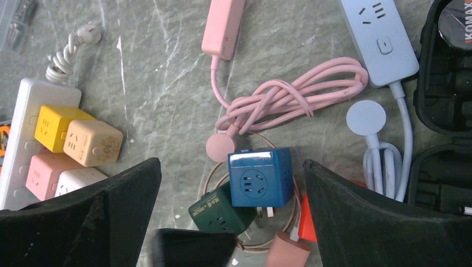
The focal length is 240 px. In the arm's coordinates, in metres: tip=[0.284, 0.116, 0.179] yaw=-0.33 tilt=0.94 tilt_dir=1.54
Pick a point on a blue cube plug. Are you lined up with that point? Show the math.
Blue cube plug: pixel (261, 181)
Going straight down, the gripper lands at: (273, 152)
Error right in the image ~ -0.014 m
Error up in the image ~ -0.030 m
Image right, in the arm's axes = (cos(yaw), sin(yaw)) = (cos(-0.33), sin(-0.33)) = (0.946, -0.324)
Image up, in the arm's axes = (-sin(yaw), cos(yaw)) = (0.324, 0.946)
Move = error right * image right + error up * image up = -0.014 * (0.946, -0.324) + (-0.030) * (0.324, 0.946) = (-0.023, -0.024) m
Target = tip + move = (0.284, 0.116) + (-0.023, -0.024) = (0.261, 0.092) m
Distance to move = sqrt((-0.023)**2 + (-0.024)**2) = 0.033 m
Lined up (within 0.02 m)? 0.033 >= 0.02, so no
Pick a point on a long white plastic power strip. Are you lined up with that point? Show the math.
Long white plastic power strip: pixel (40, 93)
Going straight down, the gripper lands at: (273, 152)
Error right in the image ~ -0.367 m
Error up in the image ~ 0.083 m
Image right, in the arm's axes = (cos(yaw), sin(yaw)) = (cos(-0.33), sin(-0.33)) = (0.946, -0.324)
Image up, in the arm's axes = (-sin(yaw), cos(yaw)) = (0.324, 0.946)
Move = error right * image right + error up * image up = -0.367 * (0.946, -0.324) + 0.083 * (0.324, 0.946) = (-0.320, 0.197) m
Target = tip + move = (0.284, 0.116) + (-0.320, 0.197) = (-0.036, 0.313) m
Distance to move = sqrt((-0.320)**2 + 0.197**2) = 0.376 m
Lined up (within 0.02 m)? 0.376 >= 0.02, so no
